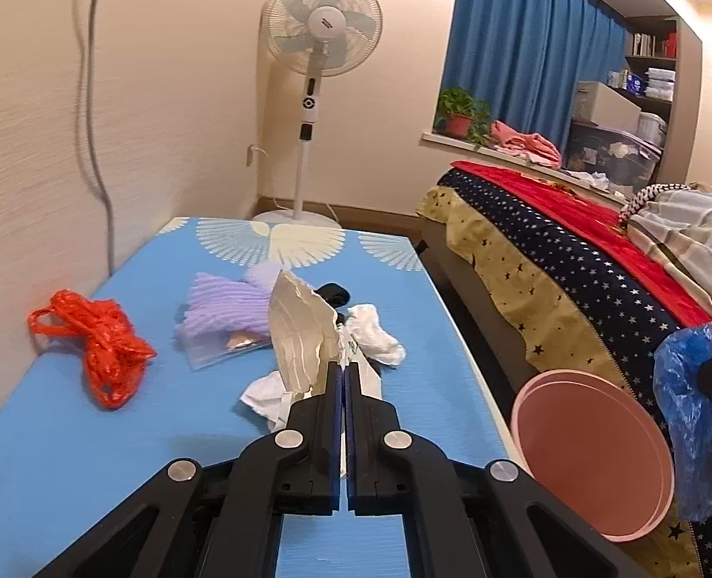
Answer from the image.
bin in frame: 1
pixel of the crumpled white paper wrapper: x=301, y=335
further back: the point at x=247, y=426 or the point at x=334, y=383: the point at x=247, y=426
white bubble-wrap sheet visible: 0
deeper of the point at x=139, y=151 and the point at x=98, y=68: the point at x=139, y=151
